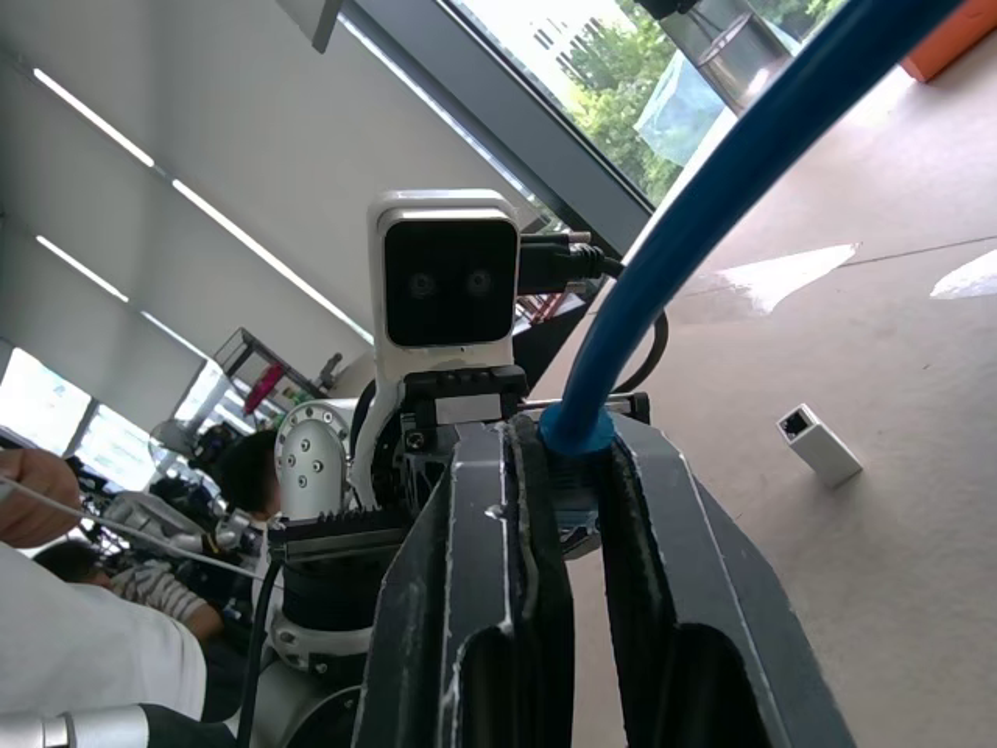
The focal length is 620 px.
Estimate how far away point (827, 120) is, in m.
0.053
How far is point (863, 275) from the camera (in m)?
0.346
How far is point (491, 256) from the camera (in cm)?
19.0
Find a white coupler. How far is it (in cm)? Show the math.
Location: (817, 444)
Edge pixels: (787, 414), (848, 478)
Size in the image = √((848 − 787)² + (478 − 414)²) = 88 px
Real size ≈ 3.7 cm
Depth = focal length × real size / size in the image = 620 × 3.7 / 88 = 26.1 cm
